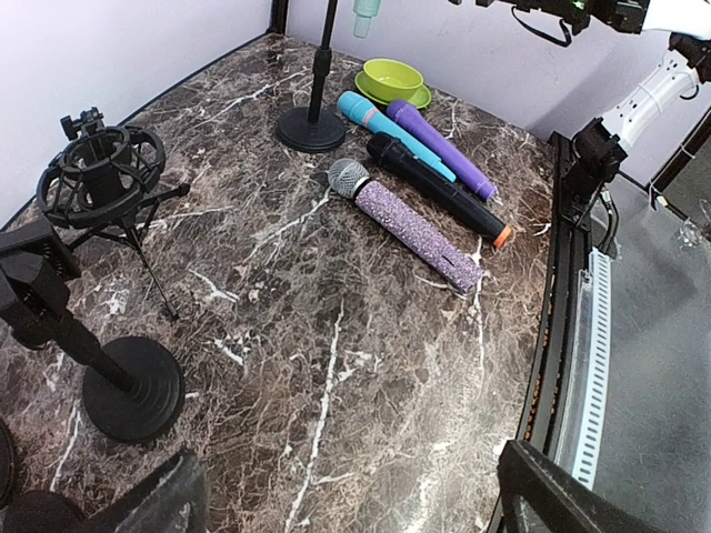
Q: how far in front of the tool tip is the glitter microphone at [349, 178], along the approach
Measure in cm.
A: 41.6
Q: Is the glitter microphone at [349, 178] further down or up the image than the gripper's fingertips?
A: up
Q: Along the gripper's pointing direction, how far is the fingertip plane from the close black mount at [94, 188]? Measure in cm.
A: 14.3
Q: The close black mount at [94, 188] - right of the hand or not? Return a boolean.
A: false
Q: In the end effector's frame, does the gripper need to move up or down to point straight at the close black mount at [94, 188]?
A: up
